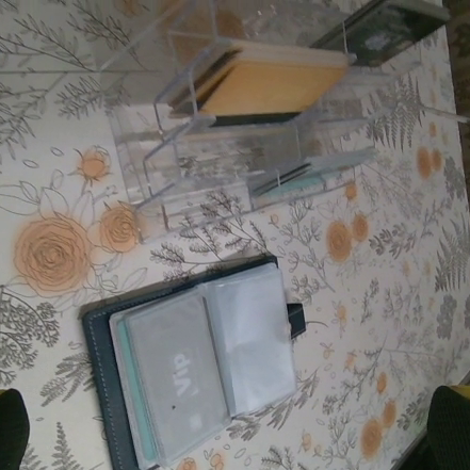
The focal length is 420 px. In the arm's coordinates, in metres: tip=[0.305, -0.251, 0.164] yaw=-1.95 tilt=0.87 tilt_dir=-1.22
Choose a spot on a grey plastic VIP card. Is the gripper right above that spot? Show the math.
Grey plastic VIP card: at (168, 329)
Going straight down, the gripper lands at: (26, 345)
Gap right in the picture ~ 0.077 m
Gap up in the picture ~ 0.004 m
Picture right, in the arm's axes = (cos(yaw), sin(yaw)) = (cos(-1.95), sin(-1.95)) = (-0.370, -0.929)
Picture up, in the arm's axes = (-sin(yaw), cos(yaw)) = (0.929, -0.370)
Move = gap right * picture right + gap up * picture up = 0.077 * (-0.370, -0.929) + 0.004 * (0.929, -0.370) = (-0.025, -0.073) m
Target = tip + move = (0.305, -0.251) + (-0.025, -0.073) = (0.280, -0.324) m
Distance to move = sqrt((-0.025)**2 + (-0.073)**2) = 0.077 m
Lined up (within 0.02 m)? 0.077 >= 0.02, so no
